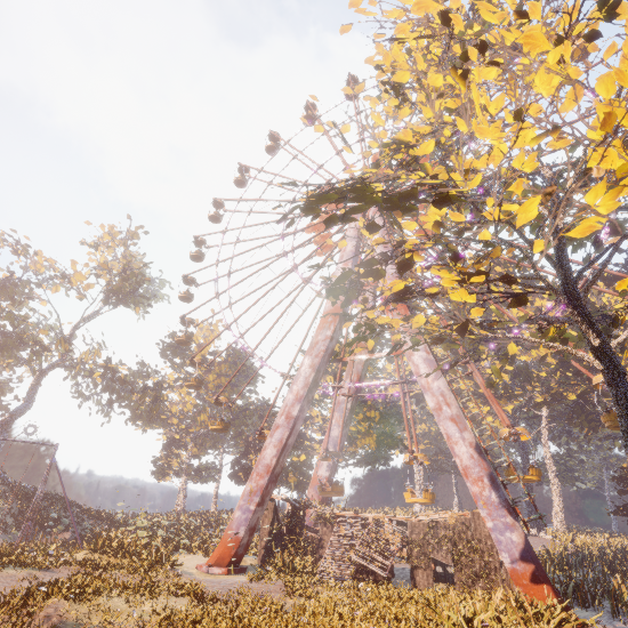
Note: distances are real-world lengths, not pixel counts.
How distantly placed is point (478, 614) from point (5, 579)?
16194 millimetres

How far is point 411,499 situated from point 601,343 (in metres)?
15.0

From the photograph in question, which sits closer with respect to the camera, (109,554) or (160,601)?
(160,601)

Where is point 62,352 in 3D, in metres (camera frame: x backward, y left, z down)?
(-39.07, 27.75, 4.30)

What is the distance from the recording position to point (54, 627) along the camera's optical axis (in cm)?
873

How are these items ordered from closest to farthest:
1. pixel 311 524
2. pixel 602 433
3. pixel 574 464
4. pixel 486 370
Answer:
pixel 311 524, pixel 486 370, pixel 602 433, pixel 574 464

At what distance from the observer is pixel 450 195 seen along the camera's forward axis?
25.1ft

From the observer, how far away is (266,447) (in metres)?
21.4

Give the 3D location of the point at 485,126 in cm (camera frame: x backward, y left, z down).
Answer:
(-759, -339, -370)

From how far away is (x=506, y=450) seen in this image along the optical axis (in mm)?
73538

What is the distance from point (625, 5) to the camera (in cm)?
870

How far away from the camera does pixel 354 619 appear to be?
10986 mm

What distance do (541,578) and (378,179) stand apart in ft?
50.7

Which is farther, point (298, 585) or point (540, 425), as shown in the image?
point (540, 425)

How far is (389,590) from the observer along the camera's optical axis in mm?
14748

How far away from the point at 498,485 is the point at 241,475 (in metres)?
47.1

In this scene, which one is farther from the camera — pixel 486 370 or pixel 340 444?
pixel 486 370

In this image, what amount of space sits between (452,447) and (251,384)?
5033 cm

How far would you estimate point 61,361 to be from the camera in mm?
37861

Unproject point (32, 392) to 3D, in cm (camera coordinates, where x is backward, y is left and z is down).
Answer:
(-3677, 2944, 824)

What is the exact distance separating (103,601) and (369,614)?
8615 millimetres

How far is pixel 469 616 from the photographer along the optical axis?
11.5 metres

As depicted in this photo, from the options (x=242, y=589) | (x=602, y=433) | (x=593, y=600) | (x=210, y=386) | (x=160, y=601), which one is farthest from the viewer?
(x=602, y=433)
